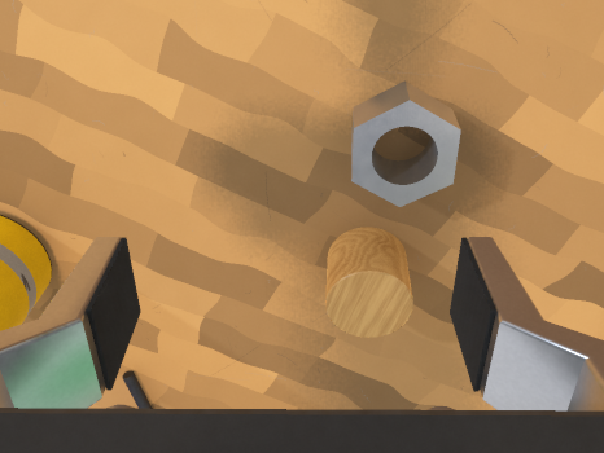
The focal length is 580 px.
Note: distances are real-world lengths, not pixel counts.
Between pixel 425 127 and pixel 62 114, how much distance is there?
0.478ft

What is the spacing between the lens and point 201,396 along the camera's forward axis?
0.33 metres

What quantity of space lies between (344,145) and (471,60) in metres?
0.06

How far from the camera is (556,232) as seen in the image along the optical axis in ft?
0.82

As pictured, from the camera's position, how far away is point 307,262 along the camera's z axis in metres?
0.27

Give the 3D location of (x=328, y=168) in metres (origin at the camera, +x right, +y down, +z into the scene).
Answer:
(0.011, -0.024, 0.241)

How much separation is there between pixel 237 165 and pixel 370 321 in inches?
3.39

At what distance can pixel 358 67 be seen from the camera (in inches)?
8.53

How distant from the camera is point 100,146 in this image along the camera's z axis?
0.795 feet

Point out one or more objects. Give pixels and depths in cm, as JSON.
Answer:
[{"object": "nut", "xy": [414, 170], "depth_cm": 22.7}, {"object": "cylinder", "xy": [368, 282], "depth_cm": 23.2}]

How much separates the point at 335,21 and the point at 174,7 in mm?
59

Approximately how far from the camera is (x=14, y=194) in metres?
0.26

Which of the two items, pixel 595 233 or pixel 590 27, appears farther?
pixel 595 233

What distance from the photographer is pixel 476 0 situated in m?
0.20

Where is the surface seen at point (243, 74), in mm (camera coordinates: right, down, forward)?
(-23, -59, 221)

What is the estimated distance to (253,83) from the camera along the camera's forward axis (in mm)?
223
